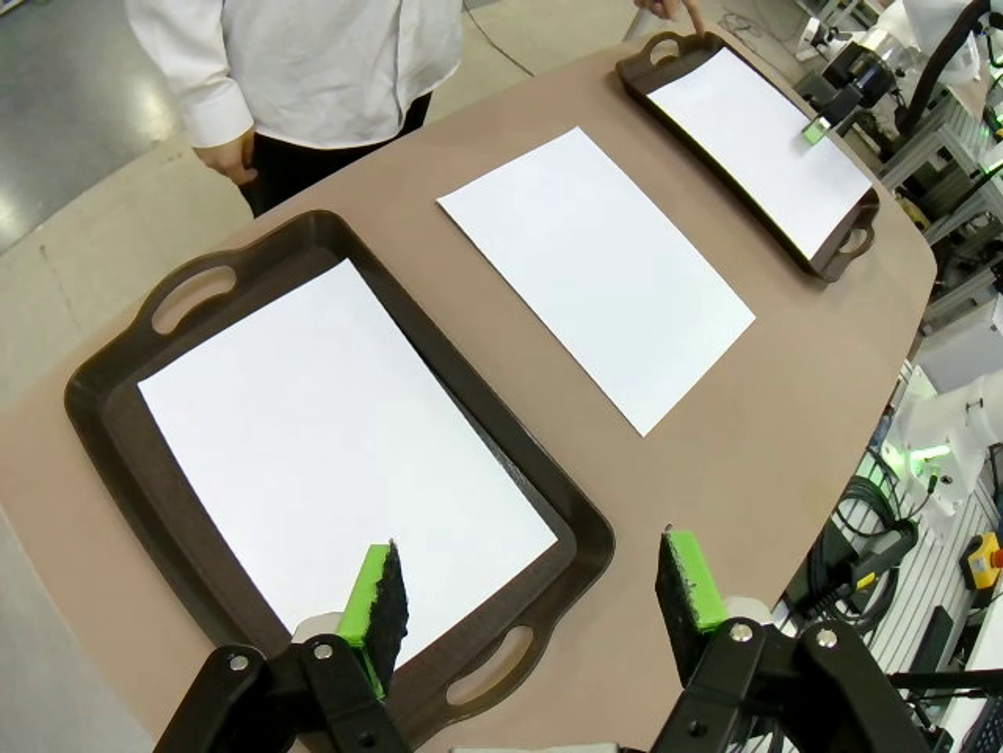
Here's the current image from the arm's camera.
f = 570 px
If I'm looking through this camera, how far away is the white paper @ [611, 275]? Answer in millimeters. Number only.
549
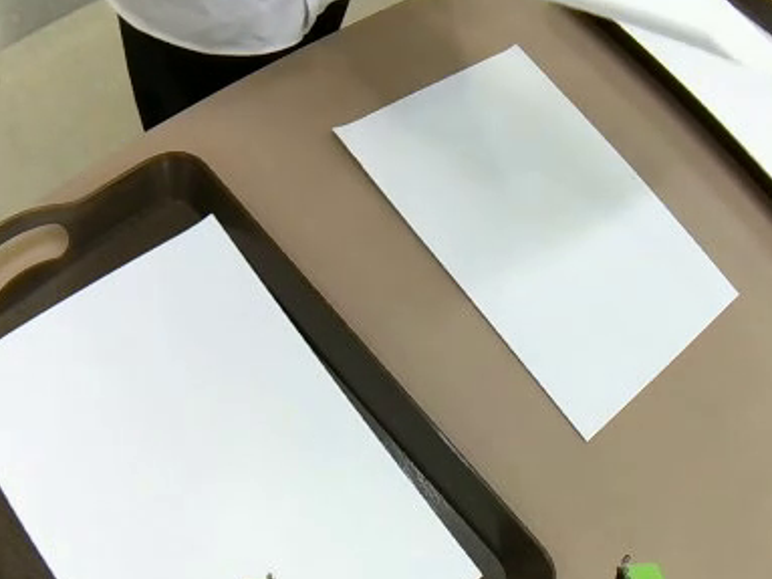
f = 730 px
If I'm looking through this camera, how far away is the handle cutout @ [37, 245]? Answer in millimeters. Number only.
437
